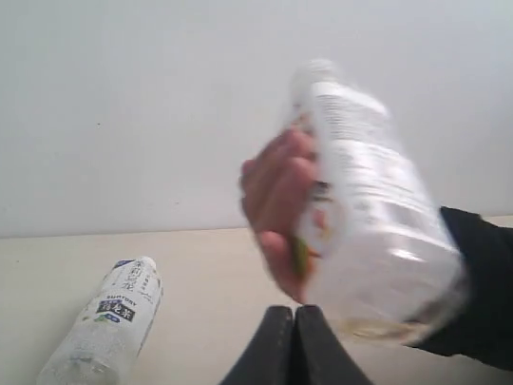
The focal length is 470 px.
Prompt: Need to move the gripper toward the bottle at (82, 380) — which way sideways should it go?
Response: left

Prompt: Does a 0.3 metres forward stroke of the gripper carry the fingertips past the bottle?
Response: yes

